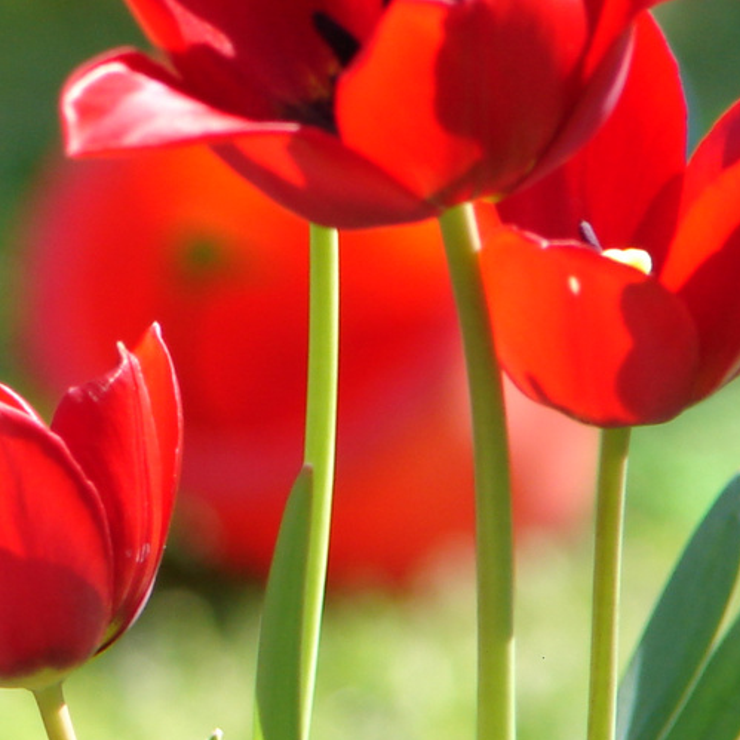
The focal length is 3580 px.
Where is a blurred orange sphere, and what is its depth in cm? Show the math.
Position in the image: (258, 362)
Edge pixels: (37, 205), (562, 525)
Size in the image = sqrt((562 - 37)**2 + (525 - 205)**2) = 615 px
Physical size ~ 26.1 cm
Distance = focal length * physical size / size in the image = 3580 * 26.1 / 615 = 151.9 cm
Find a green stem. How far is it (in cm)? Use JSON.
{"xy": [316, 460], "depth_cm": 42.0}
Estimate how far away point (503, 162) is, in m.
0.35
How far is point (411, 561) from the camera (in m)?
1.56
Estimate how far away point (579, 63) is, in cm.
35.2
